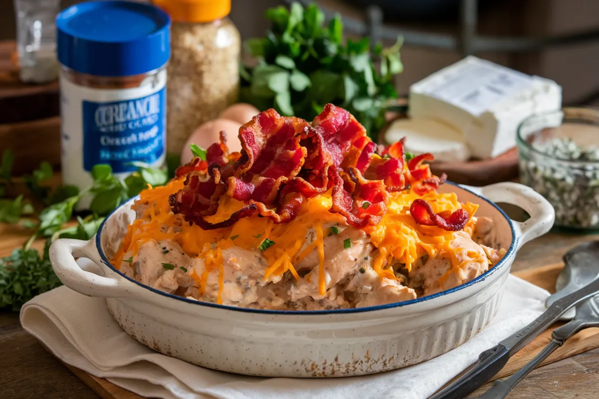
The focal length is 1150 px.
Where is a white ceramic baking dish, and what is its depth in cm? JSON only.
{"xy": [305, 329], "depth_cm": 60.8}
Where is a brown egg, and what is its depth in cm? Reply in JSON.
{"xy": [212, 137], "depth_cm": 88.4}
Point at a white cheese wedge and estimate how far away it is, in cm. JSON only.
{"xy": [483, 102], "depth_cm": 97.9}
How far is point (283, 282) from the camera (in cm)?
63.3
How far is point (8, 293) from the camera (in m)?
0.736
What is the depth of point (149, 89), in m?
0.861
